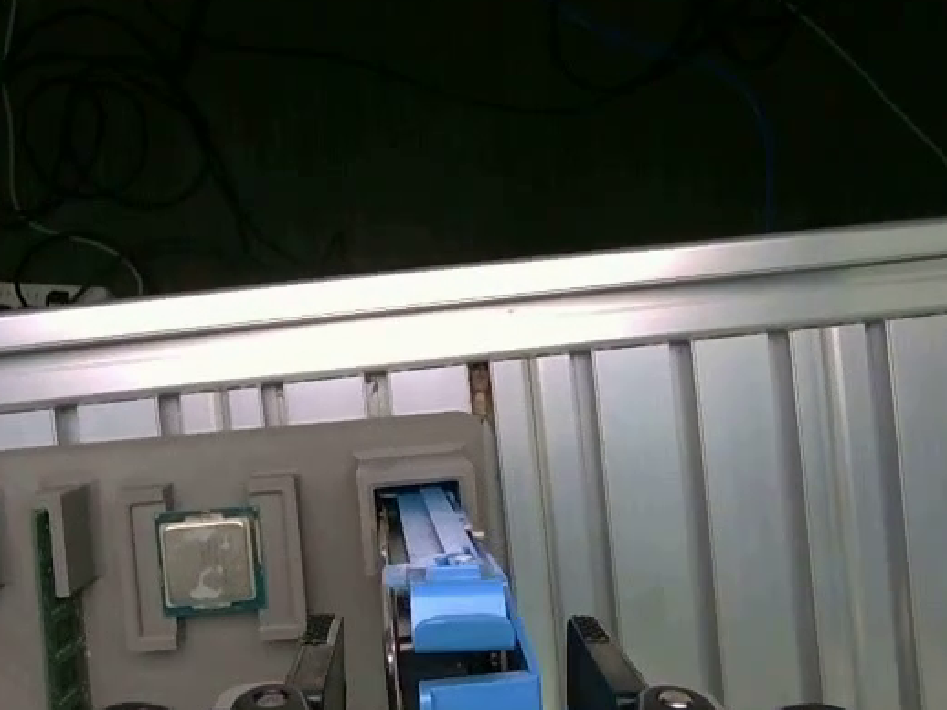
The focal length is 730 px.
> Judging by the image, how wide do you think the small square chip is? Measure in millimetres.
About 35 mm across.
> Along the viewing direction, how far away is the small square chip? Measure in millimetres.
Somewhere near 257 mm.
